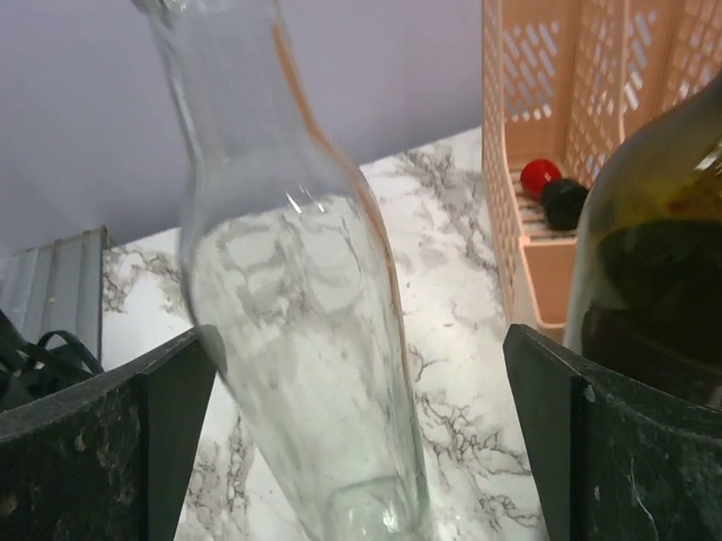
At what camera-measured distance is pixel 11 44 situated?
1.407 feet

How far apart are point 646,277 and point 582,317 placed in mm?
25

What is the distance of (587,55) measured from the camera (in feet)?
1.29

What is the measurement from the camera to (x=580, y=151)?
43.1 centimetres

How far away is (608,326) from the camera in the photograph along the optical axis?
4.42 inches

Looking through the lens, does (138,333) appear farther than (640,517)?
Yes

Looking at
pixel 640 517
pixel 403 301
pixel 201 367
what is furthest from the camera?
pixel 403 301

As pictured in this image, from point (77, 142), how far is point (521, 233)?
438 millimetres

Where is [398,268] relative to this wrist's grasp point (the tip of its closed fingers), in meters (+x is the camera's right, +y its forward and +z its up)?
(0.031, 0.259, 0.021)

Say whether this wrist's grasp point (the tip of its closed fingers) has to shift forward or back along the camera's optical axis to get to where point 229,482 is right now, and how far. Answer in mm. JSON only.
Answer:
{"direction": "forward", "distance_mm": 131}

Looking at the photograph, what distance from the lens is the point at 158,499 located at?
11.0 centimetres

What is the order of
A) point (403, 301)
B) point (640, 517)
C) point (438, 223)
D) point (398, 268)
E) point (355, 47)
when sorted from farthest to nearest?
point (355, 47) → point (438, 223) → point (398, 268) → point (403, 301) → point (640, 517)

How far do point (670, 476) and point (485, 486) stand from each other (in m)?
0.21

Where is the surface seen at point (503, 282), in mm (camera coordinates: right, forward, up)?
(103, 349, -9)

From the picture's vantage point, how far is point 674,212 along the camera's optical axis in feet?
0.32

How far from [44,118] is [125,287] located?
0.18 m

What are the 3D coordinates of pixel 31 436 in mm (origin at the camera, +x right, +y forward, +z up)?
(-48, 72, -24)

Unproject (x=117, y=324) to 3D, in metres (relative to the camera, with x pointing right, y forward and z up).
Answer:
(-0.200, 0.410, -0.044)

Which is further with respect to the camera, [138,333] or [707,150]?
[138,333]

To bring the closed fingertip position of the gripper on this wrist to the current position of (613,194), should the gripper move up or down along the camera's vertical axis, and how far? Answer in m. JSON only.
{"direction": "up", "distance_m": 0.037}

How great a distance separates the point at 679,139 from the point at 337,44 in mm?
491

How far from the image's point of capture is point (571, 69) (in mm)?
436

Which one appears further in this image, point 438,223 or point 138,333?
point 438,223

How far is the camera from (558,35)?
420mm

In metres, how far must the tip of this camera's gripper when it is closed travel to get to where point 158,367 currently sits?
0.06

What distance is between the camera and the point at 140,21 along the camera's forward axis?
454 mm

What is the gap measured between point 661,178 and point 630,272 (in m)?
0.02
